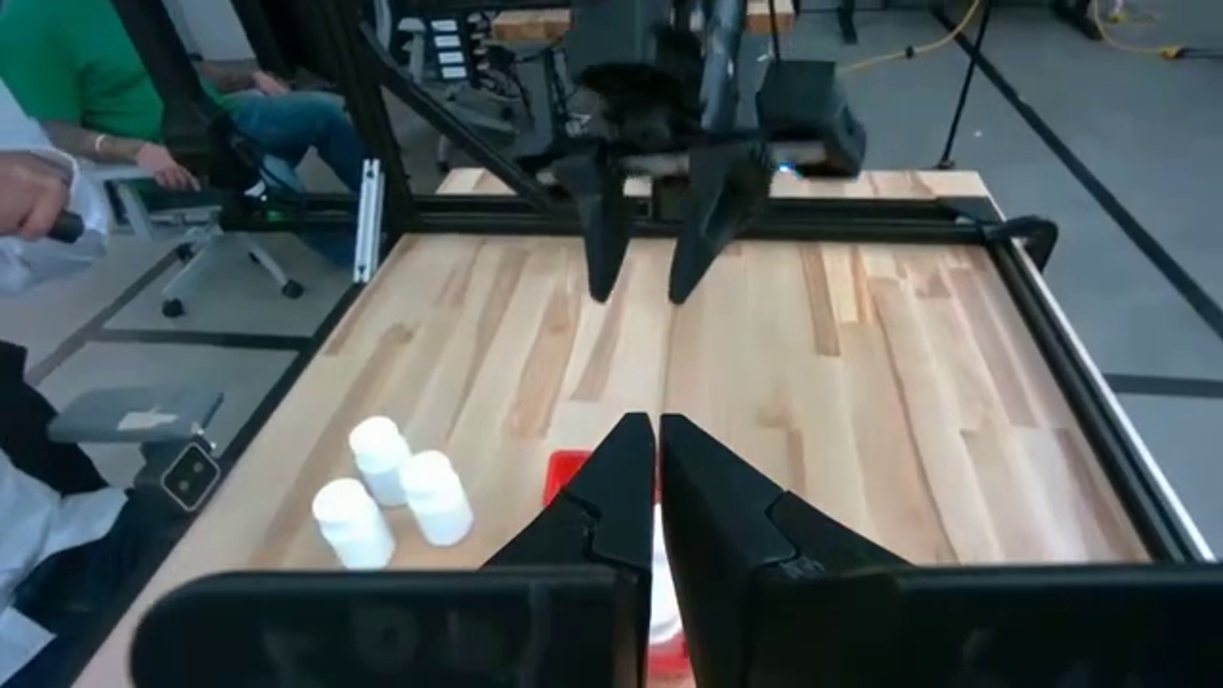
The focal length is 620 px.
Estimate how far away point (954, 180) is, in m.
0.83
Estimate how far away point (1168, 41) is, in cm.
347.4
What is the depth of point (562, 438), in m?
0.55
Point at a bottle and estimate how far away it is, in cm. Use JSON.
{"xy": [430, 484], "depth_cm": 44.0}
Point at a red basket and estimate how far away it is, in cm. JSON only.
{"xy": [664, 662], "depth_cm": 40.4}
